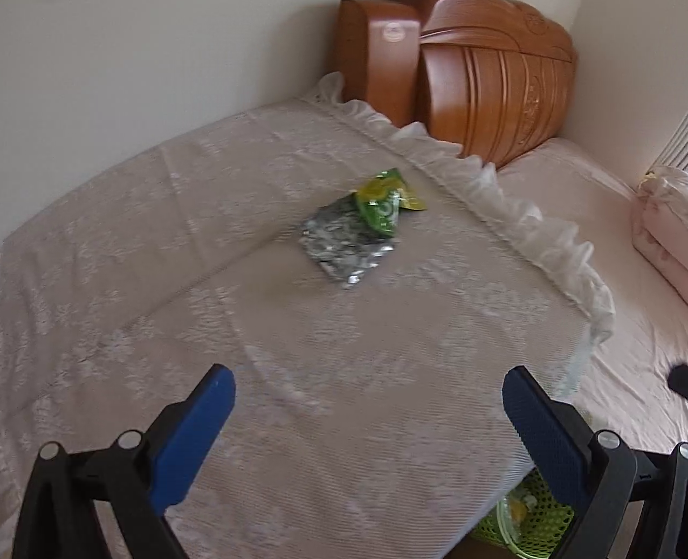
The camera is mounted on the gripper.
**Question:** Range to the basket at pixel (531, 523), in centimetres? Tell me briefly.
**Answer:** The basket at pixel (531, 523) has a depth from the camera of 52.9 centimetres.

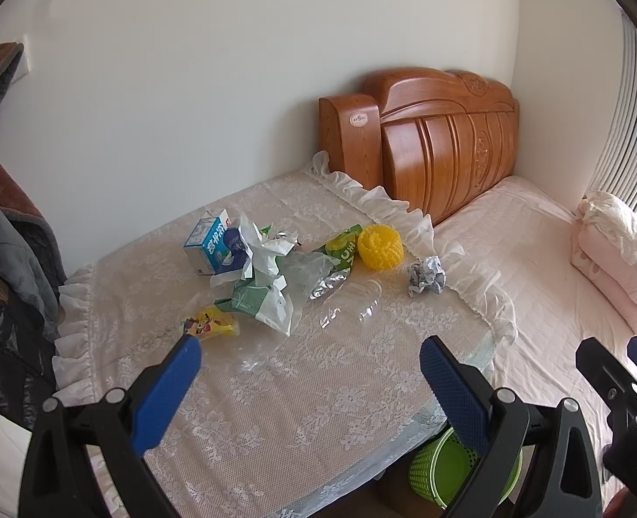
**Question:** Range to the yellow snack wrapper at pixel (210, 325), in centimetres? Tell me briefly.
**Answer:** The yellow snack wrapper at pixel (210, 325) has a depth from the camera of 31.2 centimetres.

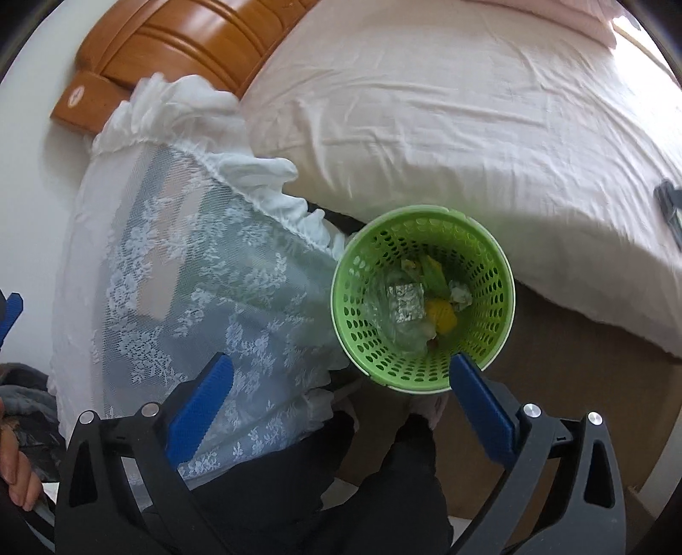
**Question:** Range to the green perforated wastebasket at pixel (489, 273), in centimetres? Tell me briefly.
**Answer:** The green perforated wastebasket at pixel (489, 273) has a depth from the camera of 36.9 centimetres.

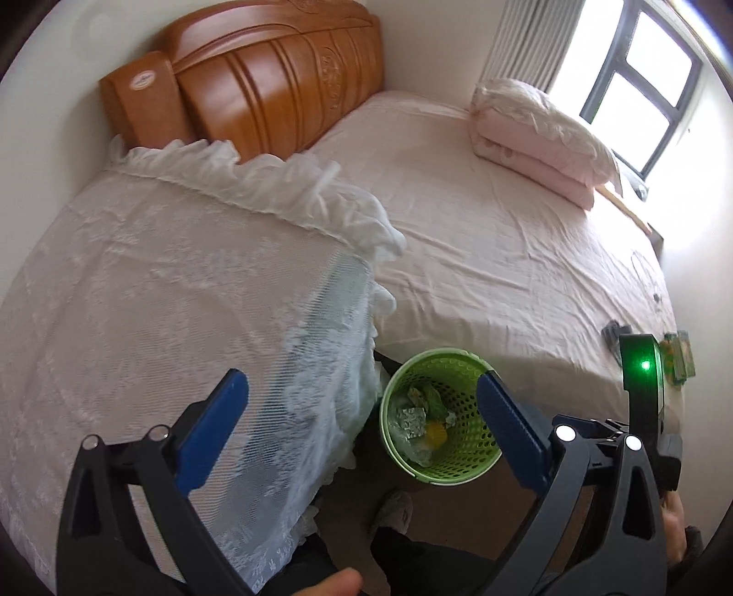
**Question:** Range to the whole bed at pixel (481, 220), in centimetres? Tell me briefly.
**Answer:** The whole bed at pixel (481, 220) has a depth from the camera of 80.0 centimetres.

